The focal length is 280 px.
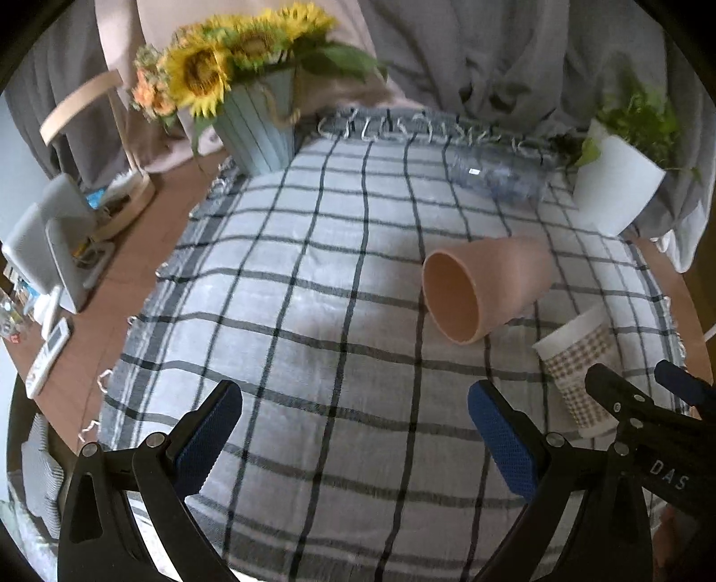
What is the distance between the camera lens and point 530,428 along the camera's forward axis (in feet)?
0.223

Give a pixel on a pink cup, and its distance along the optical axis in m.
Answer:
[488, 287], 0.165 m

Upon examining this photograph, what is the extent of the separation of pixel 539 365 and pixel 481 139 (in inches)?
15.18

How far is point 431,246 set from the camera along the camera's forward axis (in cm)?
27.3

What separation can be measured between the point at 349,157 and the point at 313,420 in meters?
0.370

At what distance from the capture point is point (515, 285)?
0.176 m

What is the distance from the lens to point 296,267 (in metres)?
0.265

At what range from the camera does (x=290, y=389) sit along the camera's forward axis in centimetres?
20.2

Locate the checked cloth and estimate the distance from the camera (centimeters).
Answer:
(313, 278), 25.7 centimeters

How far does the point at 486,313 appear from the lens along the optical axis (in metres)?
0.166

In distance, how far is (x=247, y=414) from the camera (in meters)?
0.192

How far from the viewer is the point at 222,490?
0.516 ft

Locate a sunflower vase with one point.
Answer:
[255, 126]

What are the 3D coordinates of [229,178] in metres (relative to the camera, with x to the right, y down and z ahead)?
(-0.204, -0.205, 0.381)

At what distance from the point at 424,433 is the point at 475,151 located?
31.6 cm

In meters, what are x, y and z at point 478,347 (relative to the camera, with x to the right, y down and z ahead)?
(0.103, 0.036, 0.210)

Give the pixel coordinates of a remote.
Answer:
(47, 358)

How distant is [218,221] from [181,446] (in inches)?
12.89

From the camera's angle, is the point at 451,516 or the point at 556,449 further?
the point at 451,516

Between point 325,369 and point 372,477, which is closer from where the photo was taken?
point 372,477
